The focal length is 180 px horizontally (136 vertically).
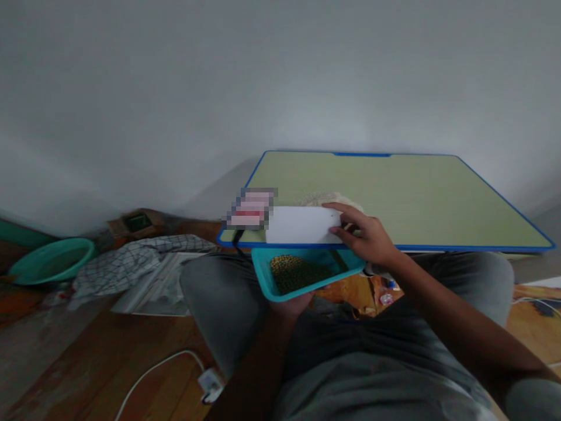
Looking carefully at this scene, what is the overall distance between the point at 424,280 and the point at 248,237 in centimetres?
30.0

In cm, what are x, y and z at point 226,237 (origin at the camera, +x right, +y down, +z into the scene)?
(-9.2, 6.7, 36.8)

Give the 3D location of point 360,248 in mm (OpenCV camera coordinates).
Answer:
(116, 74, 249)

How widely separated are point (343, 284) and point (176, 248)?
0.86 metres

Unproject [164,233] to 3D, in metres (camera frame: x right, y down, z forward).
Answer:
(-0.625, 0.170, 1.218)

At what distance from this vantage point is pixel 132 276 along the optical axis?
0.97m

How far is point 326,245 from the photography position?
308 mm

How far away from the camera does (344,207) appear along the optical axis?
0.27 meters

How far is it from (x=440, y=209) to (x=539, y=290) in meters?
0.95

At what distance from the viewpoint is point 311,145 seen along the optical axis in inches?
25.08

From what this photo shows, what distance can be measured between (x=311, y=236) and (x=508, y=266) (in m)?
0.48

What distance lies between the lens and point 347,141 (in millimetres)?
588

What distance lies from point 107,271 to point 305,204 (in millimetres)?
1070

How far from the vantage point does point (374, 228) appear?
0.811ft

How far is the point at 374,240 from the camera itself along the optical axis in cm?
24.5

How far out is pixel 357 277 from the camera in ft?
2.84

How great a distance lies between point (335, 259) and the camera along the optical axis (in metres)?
0.41
